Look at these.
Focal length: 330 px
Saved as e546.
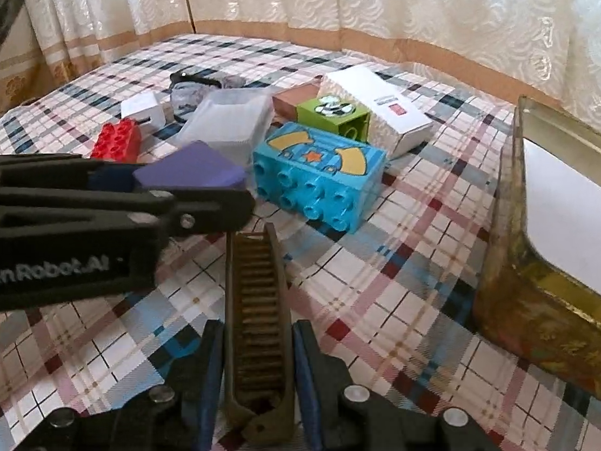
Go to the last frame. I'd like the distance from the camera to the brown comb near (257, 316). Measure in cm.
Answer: 12.2
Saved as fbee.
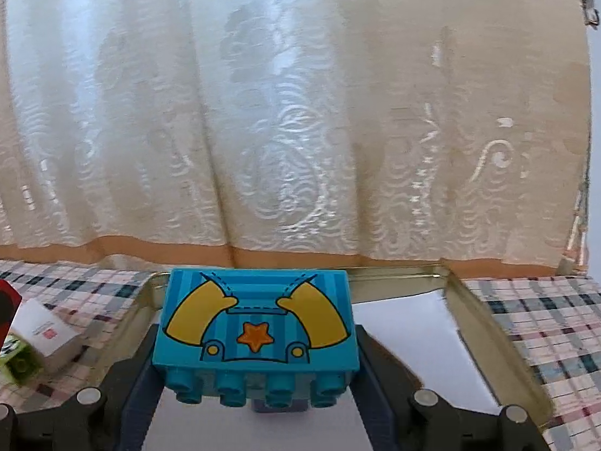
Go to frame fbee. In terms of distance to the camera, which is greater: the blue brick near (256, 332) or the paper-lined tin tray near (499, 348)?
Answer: paper-lined tin tray
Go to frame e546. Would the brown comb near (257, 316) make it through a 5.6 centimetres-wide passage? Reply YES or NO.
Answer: YES
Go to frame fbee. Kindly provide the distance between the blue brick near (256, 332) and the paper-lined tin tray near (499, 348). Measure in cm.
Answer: 20.9
